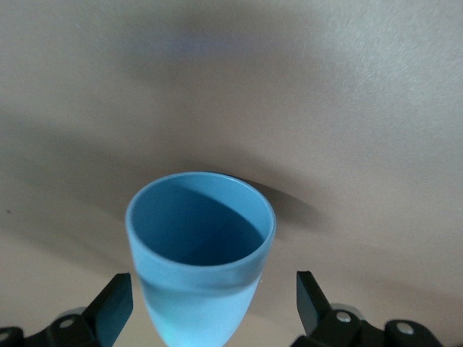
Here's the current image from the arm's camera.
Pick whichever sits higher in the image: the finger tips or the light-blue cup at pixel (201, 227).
the light-blue cup at pixel (201, 227)
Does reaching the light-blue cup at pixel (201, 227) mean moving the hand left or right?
left
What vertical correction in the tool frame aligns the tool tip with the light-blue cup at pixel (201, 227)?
up 0.019 m
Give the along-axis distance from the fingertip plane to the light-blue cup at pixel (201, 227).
0.033 m
